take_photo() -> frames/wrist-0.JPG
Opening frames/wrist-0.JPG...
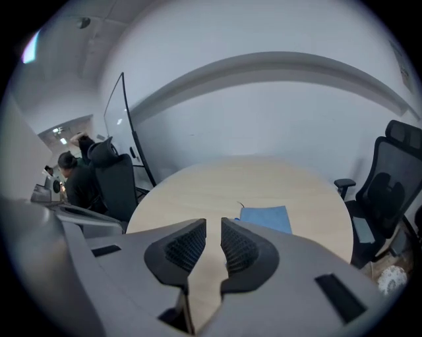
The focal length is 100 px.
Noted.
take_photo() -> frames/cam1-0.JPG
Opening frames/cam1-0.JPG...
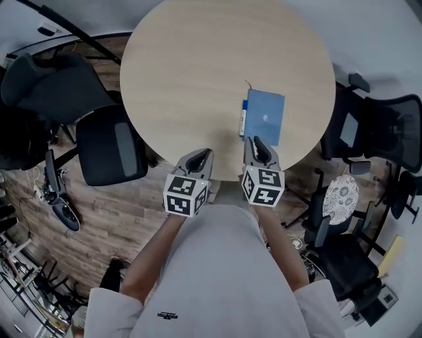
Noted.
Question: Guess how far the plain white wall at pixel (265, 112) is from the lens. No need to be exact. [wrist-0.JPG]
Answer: The distance from the camera to the plain white wall at pixel (265, 112) comes out to 68 centimeters.

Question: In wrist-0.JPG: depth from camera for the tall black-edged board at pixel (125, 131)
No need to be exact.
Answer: The tall black-edged board at pixel (125, 131) appears at a camera distance of 77 centimeters.

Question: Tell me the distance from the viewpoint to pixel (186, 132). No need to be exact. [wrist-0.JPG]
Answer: The picture puts pixel (186, 132) at a depth of 102 centimeters.

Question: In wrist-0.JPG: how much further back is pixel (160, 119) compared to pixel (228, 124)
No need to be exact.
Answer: Relative to the camera, pixel (160, 119) is deeper than pixel (228, 124) by 24 centimeters.

